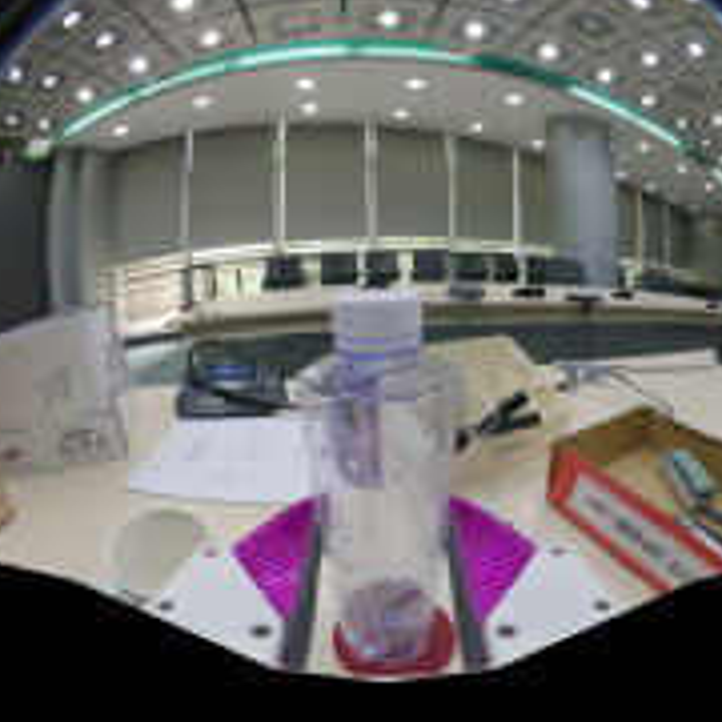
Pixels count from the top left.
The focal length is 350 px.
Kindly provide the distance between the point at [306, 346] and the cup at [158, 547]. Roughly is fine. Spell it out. one hundred sixty-seven centimetres
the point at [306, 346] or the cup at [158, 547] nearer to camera the cup at [158, 547]
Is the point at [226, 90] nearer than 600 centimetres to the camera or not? yes
